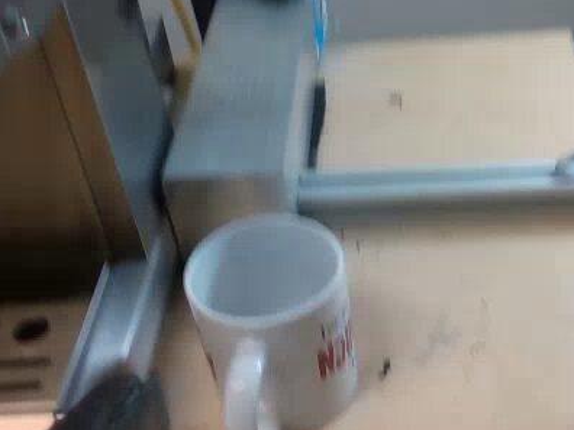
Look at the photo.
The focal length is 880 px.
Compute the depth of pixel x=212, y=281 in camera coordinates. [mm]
478 millimetres.
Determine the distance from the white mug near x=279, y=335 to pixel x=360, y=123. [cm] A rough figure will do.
32 centimetres.
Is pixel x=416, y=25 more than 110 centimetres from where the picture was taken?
Yes.
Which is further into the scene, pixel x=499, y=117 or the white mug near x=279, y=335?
Pixel x=499, y=117.
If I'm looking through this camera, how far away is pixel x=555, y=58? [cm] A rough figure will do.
75 centimetres.
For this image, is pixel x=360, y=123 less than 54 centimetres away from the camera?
No.
